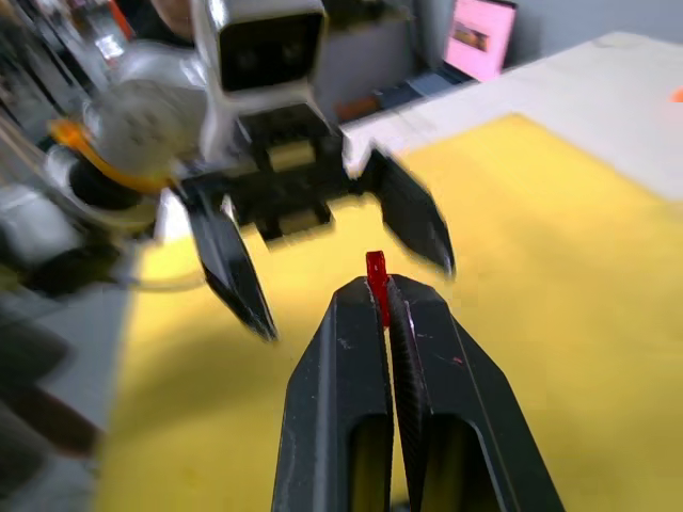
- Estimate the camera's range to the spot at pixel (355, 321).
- Roughly 7 centimeters.
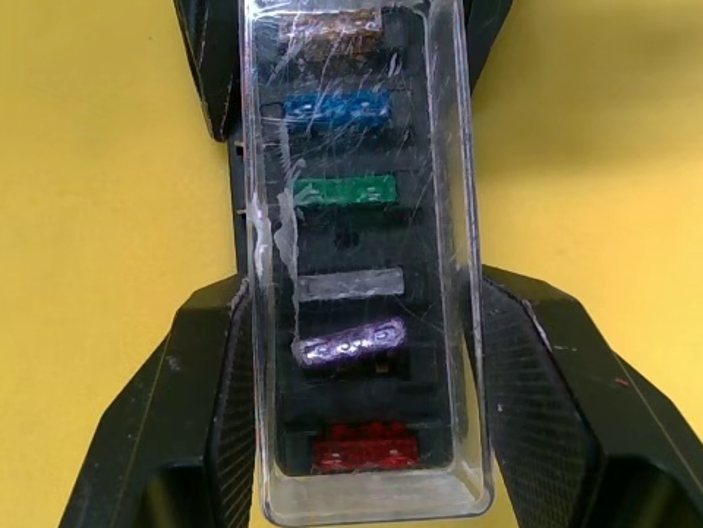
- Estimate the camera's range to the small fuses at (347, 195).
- Roughly 10 centimeters.
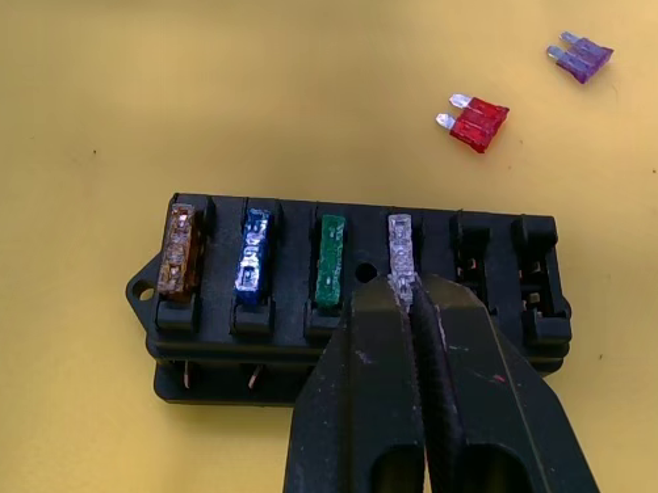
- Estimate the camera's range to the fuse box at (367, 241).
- Roughly 12 centimeters.
